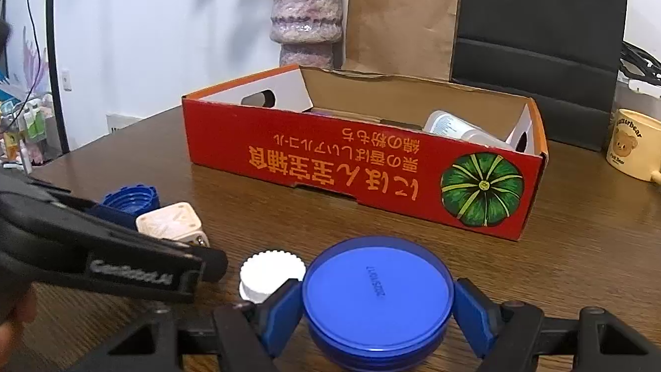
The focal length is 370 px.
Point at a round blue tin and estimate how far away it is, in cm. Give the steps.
Position in the image: (378, 299)
Opposite edges: (304, 305), (451, 305)
Apparent size = 451 - 304 = 147 px
Physical size ≈ 5.6 cm
Depth = focal length * physical size / apparent size = 370 * 5.6 / 147 = 14.1 cm
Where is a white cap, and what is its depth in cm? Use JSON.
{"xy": [262, 274], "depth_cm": 19.4}
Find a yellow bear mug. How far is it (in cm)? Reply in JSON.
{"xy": [641, 148], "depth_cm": 40.4}
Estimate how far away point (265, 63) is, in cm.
77.8
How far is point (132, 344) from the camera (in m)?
0.068
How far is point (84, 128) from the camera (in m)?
1.174
